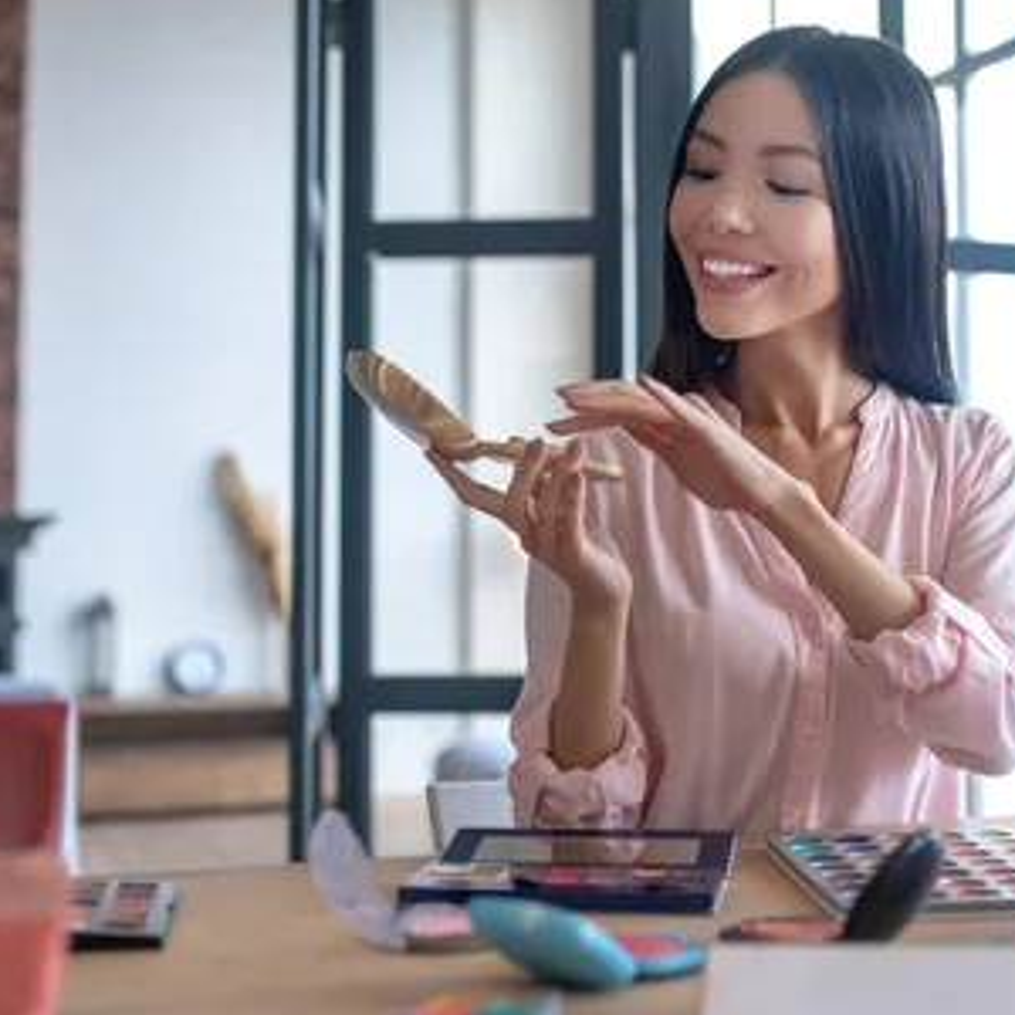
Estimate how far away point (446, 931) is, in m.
0.942
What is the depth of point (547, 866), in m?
1.115
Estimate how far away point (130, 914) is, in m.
1.006
